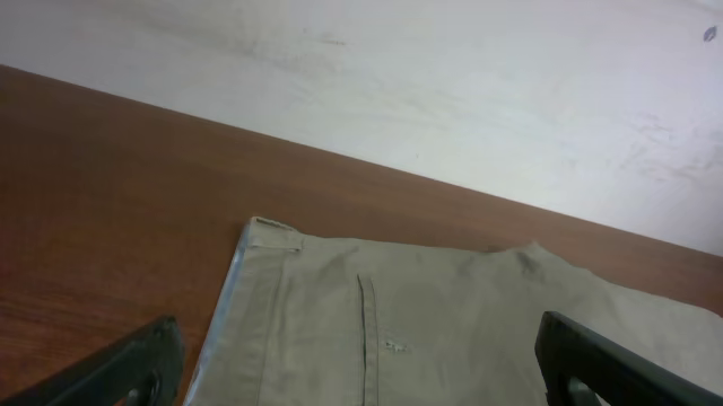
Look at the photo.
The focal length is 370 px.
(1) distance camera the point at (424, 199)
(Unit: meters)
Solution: 0.579
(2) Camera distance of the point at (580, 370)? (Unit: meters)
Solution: 0.078
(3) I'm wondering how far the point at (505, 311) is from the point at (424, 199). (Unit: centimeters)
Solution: 22.9
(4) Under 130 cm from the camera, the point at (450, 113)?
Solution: Yes.
